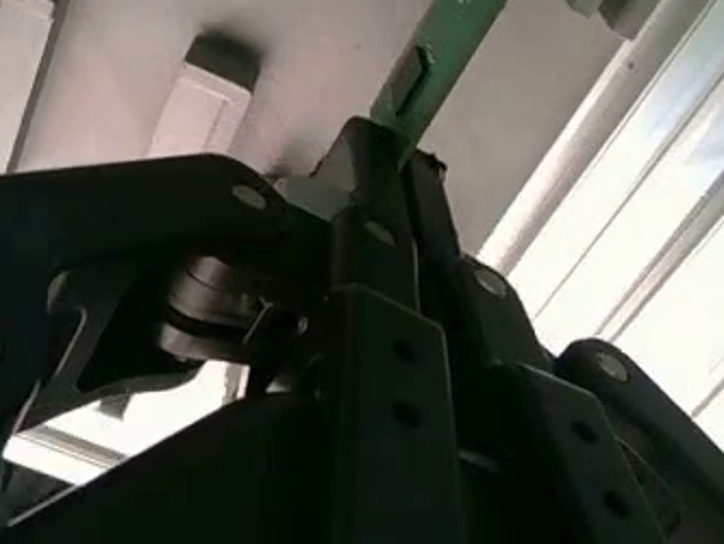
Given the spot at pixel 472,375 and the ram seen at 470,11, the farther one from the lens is the ram seen at 470,11.
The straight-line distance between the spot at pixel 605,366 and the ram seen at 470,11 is 0.07 meters.
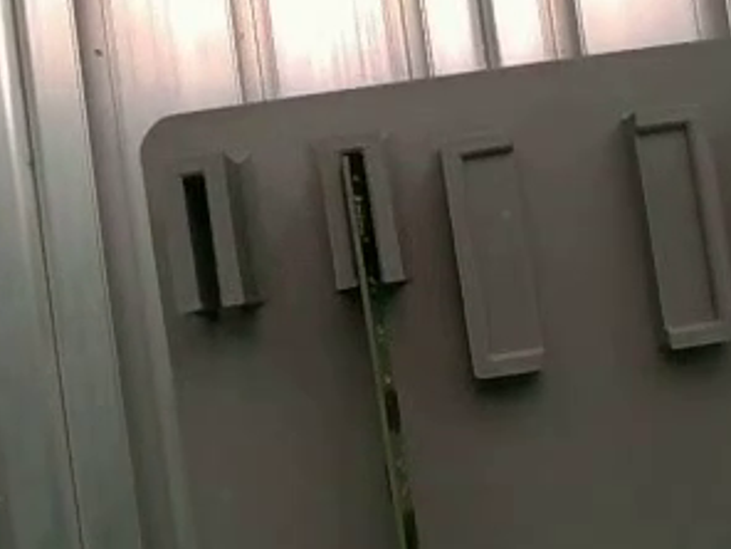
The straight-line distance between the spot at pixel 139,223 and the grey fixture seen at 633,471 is 0.14 meters.
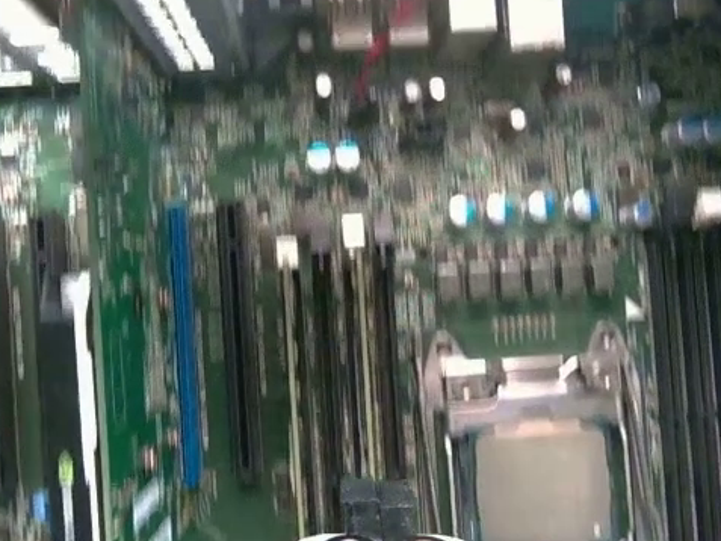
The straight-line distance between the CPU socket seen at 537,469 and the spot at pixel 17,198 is 0.20 meters.
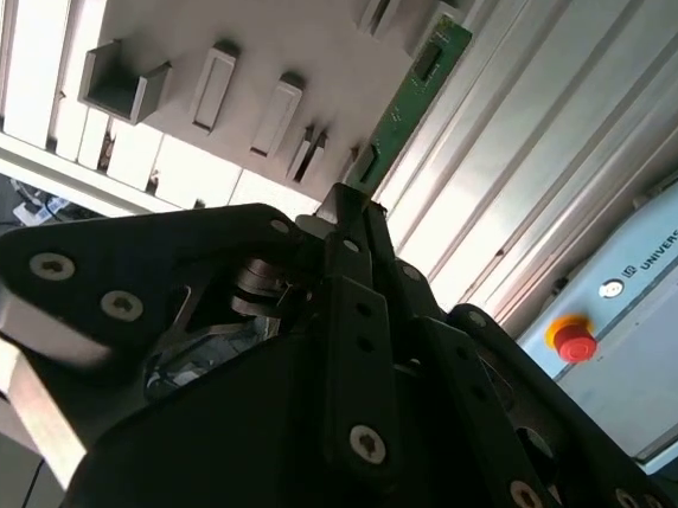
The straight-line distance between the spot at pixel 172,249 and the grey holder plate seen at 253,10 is 0.25 meters.
